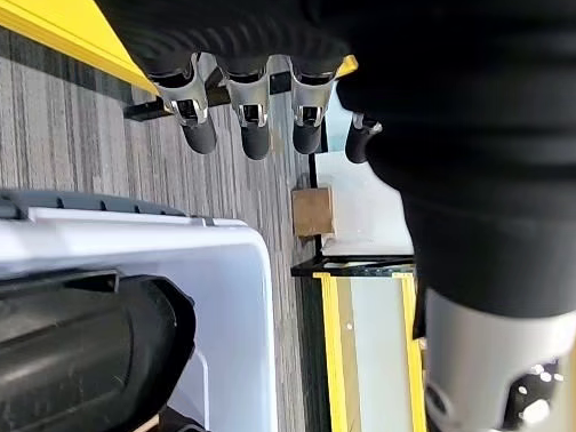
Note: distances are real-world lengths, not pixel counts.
What's the spatial distance between the point at (98,332) and the point at (221,191)? Roughly is fine.
around 32 inches

Of the two, the point at (98,332) and the point at (221,191), which is closest to the camera?
the point at (98,332)

Which one is closer up, the point at (165,423) or the point at (380,270)?
the point at (165,423)

Between the point at (264,295) and the point at (380,270), how far is it? Roughly is fine.
around 44 inches

So how far away from us is the point at (424,316) in this picture? Roughly is fine.
around 3 inches

dist the point at (424,316) to the point at (188,42)? Roughly is fine.
around 3 inches

